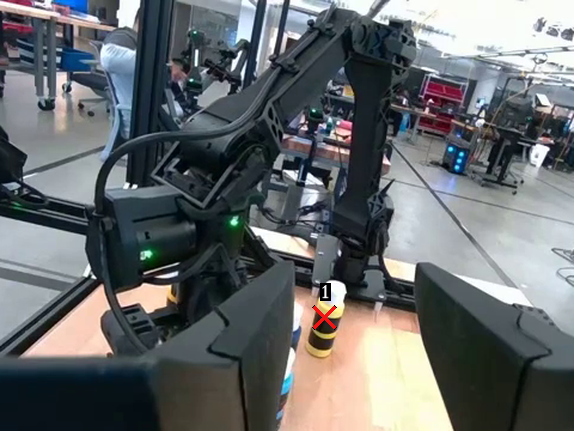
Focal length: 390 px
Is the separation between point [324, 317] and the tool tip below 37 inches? Yes.
